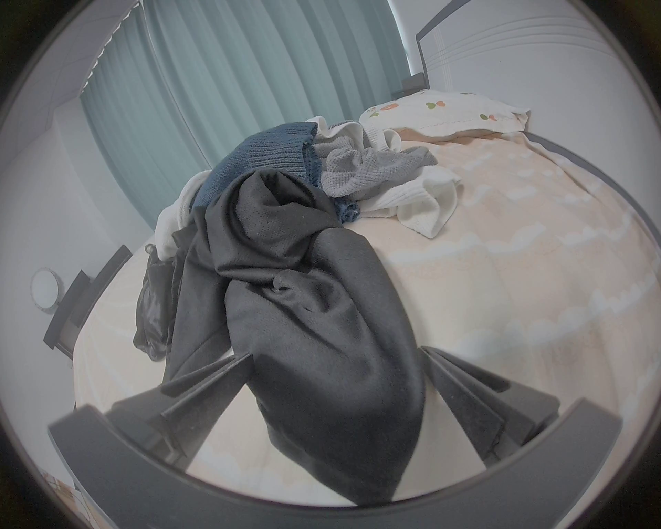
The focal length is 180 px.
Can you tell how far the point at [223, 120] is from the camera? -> 99.8 cm
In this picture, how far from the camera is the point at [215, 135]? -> 107.6 cm
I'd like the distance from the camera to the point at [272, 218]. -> 12.4 cm
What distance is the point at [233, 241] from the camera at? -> 12.3 cm
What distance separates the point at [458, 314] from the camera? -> 9.0 cm
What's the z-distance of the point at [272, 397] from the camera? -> 7.8 cm
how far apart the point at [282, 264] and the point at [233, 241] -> 4.2 cm
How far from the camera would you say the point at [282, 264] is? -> 13.2 cm
